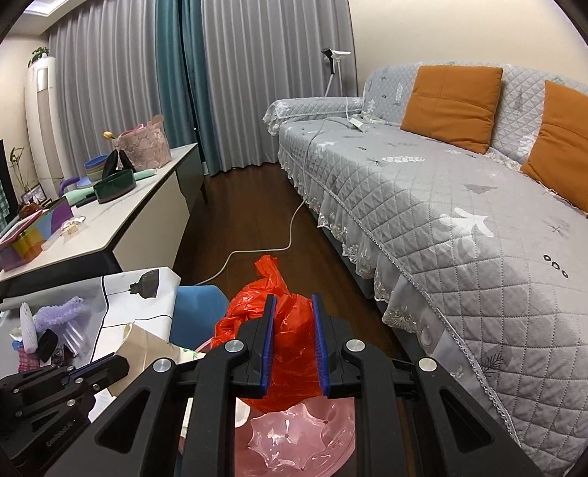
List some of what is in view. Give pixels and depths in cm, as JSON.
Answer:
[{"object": "sofa cover", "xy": [429, 207], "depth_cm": 32.5}, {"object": "crumpled red plastic bag", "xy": [294, 339], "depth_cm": 10.4}]

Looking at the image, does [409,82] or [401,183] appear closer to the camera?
[401,183]

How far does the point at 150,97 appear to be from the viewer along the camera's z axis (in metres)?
1.531

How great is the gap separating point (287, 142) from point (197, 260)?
78.0 centimetres

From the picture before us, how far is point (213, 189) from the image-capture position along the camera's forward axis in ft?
5.561

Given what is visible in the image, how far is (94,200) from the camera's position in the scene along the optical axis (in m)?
0.587

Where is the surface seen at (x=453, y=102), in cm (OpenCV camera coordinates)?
(63.8, -55.0, 67.5)

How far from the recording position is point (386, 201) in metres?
0.429

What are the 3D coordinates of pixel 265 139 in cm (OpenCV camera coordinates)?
(-26.1, -90.9, 203.7)

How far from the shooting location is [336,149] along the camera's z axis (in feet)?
2.223

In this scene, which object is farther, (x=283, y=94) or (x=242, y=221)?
(x=283, y=94)

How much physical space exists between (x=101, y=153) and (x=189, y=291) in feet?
7.322

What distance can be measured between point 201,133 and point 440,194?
6.590 ft

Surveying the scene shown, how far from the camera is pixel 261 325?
0.302 ft

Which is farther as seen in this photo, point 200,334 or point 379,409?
point 200,334

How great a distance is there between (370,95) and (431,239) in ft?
5.122

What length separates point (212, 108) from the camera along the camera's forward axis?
1.751 meters

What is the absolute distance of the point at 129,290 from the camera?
32.7 cm
